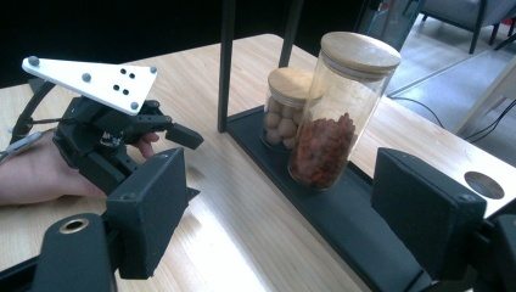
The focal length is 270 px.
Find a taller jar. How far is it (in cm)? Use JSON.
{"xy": [341, 110], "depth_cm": 23.1}
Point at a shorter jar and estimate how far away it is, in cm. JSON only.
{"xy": [284, 110], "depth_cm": 30.1}
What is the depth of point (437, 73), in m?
2.027
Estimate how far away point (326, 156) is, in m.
0.267
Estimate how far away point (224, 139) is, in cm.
36.3
